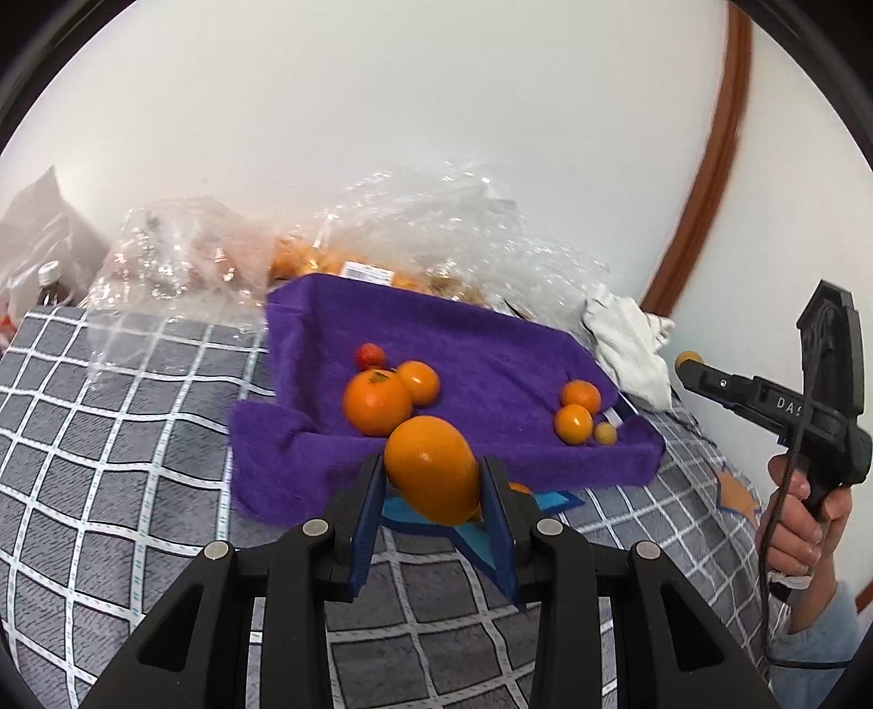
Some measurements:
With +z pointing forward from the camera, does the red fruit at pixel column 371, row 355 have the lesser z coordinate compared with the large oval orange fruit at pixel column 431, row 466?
No
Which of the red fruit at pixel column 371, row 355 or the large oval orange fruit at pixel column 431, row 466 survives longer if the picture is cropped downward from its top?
The large oval orange fruit
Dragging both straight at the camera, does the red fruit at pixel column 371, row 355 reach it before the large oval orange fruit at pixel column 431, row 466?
No
